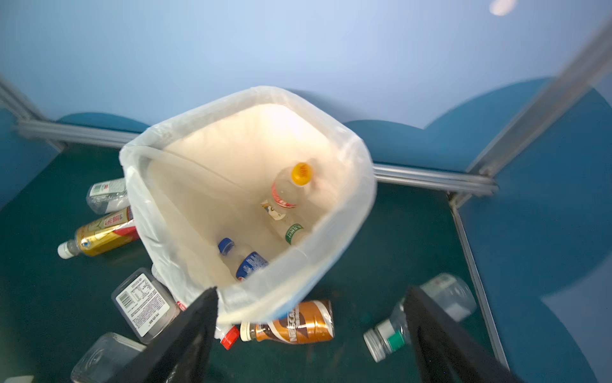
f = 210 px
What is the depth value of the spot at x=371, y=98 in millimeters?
Approx. 437 mm

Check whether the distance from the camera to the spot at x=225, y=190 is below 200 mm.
No

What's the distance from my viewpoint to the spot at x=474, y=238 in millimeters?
Approx. 531 mm

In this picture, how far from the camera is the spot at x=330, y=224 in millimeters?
Approx. 213 mm

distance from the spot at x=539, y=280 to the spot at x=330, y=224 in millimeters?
Approx. 441 mm

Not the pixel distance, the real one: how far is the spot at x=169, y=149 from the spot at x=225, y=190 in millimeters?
Approx. 132 mm

